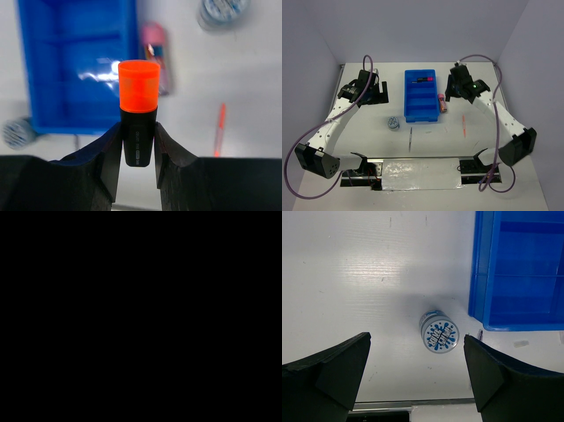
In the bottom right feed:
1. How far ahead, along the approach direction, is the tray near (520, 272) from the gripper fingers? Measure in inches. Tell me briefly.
Around 8.3 in to go.
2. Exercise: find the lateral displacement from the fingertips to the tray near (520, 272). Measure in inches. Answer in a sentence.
It comes to 7.9 in to the right.
